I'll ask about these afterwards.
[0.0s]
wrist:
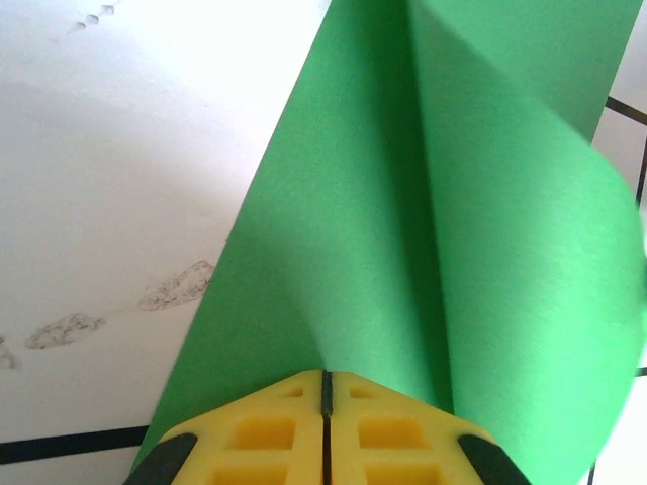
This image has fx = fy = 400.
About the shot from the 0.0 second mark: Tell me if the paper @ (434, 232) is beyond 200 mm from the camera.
No.
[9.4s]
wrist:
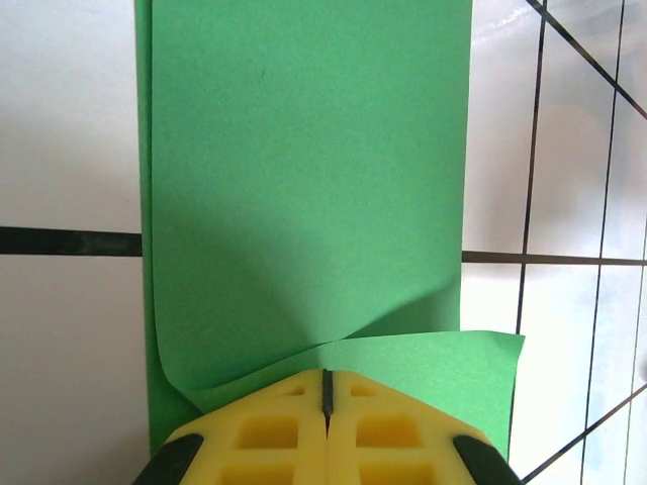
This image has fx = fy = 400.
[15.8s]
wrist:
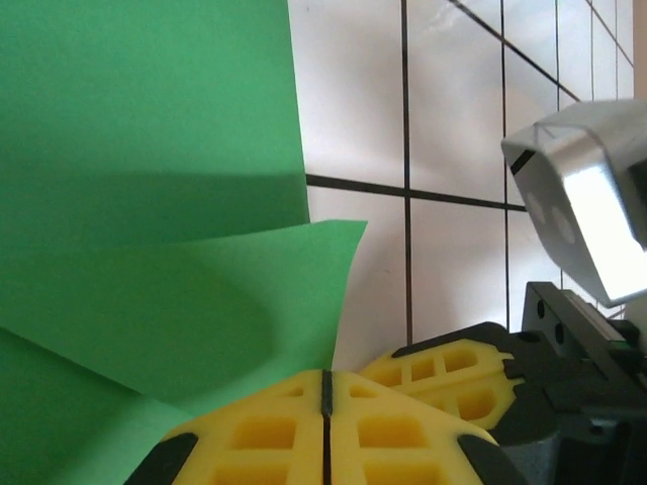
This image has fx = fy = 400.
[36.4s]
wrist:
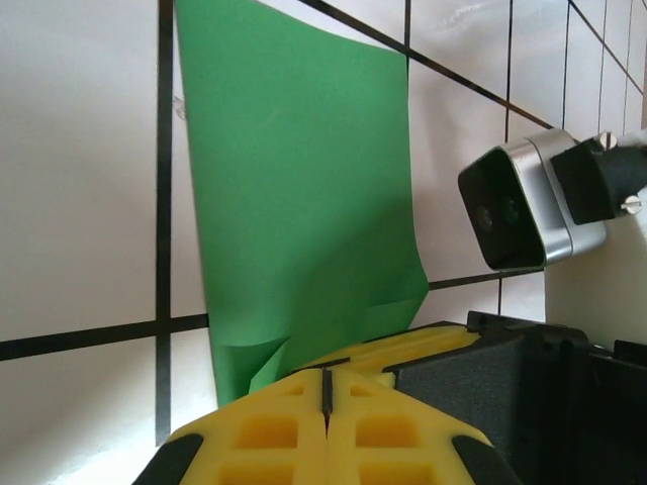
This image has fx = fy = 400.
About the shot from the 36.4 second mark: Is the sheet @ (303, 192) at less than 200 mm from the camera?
Yes.
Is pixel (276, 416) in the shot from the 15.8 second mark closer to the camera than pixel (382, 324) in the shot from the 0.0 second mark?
Yes.
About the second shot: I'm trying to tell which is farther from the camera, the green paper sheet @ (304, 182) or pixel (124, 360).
green paper sheet @ (304, 182)
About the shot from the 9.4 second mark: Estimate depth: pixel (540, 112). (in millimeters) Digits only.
165
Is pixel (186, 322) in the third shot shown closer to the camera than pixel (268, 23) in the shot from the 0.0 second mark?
No.
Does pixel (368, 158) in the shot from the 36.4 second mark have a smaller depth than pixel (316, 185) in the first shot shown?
No.
